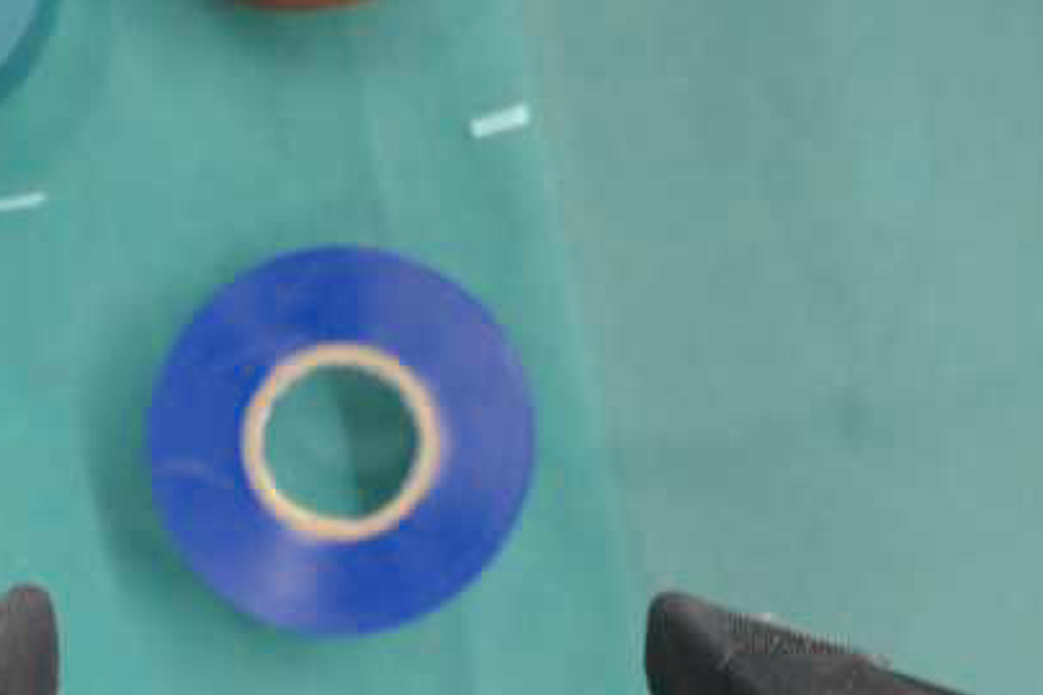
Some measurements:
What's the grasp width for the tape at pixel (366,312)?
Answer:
Approximately 75 millimeters.
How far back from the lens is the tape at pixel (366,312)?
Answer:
Approximately 318 millimeters.
